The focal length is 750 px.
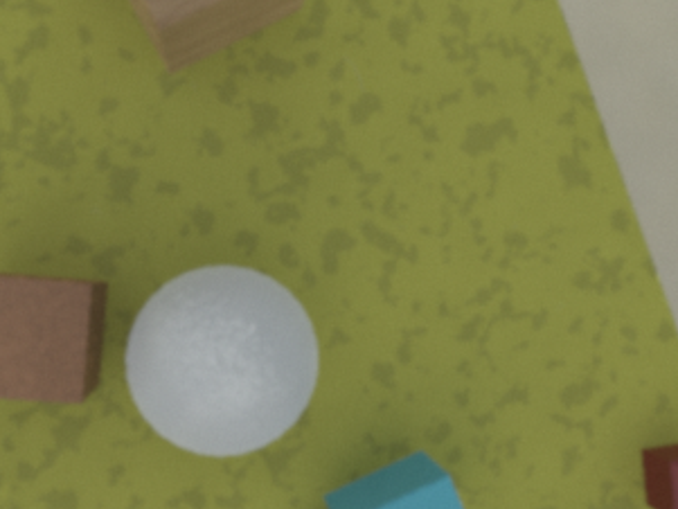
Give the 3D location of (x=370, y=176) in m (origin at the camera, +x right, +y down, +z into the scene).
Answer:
(0.011, -0.026, 0.262)

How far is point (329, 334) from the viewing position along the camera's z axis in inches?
10.19

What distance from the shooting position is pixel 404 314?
0.863ft

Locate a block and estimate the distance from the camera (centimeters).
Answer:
[30,336], 21.0 centimeters

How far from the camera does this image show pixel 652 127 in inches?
33.62

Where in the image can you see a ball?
(221, 361)

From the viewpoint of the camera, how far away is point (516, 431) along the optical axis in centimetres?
26.9

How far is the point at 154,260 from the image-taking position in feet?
0.818

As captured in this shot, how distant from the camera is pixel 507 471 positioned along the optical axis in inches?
10.57

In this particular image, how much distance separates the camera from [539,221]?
0.272 m

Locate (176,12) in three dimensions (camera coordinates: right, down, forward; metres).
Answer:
(-0.044, -0.064, 0.203)

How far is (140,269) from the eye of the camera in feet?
0.816
